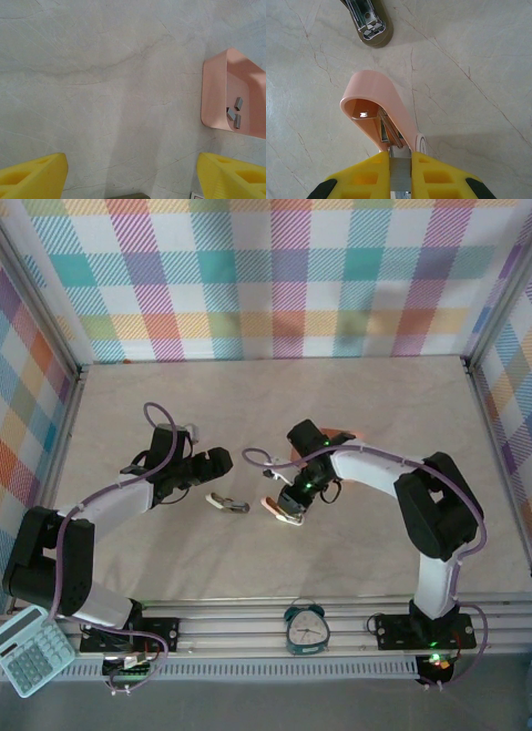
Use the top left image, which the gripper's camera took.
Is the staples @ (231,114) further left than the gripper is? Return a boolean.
false
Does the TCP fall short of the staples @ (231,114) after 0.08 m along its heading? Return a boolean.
true
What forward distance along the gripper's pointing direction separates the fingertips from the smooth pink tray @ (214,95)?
154 mm
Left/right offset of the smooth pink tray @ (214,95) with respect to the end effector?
right: 125 mm
